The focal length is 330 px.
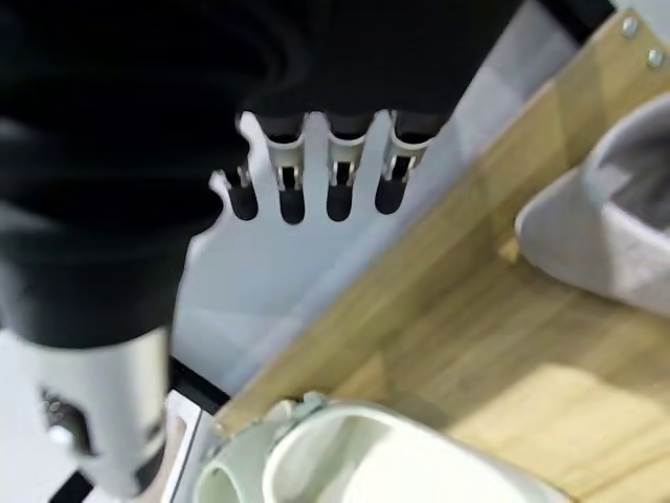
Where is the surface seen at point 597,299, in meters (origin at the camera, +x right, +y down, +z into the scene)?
(0.192, 0.022, 0.229)

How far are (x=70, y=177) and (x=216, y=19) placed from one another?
31 millimetres

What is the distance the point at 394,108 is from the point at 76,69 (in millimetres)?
64

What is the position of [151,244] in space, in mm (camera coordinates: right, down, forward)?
(-29, -4, 58)

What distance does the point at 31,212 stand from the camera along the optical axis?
1.92 inches

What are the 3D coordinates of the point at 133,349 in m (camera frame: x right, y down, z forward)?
(-0.038, 0.016, 0.067)

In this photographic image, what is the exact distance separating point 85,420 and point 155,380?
0.015 m

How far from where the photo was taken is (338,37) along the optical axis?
5.9 cm

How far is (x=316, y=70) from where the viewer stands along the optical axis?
6.5 centimetres

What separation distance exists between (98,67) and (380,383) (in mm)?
369

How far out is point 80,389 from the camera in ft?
0.218

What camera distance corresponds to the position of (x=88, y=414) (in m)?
0.070

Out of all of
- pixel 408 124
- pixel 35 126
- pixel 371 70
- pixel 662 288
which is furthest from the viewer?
pixel 662 288

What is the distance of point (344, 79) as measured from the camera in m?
0.069

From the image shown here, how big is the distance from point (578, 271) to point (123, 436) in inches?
9.24

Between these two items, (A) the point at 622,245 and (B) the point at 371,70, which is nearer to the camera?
(B) the point at 371,70

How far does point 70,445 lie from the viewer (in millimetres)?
72

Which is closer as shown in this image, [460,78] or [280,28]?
[280,28]

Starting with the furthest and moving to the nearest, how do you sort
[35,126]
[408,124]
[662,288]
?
[662,288]
[408,124]
[35,126]

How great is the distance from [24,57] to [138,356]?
53 mm

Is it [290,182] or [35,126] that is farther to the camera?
[290,182]

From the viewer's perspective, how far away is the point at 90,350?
2.49 inches

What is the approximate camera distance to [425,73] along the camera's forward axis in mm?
71
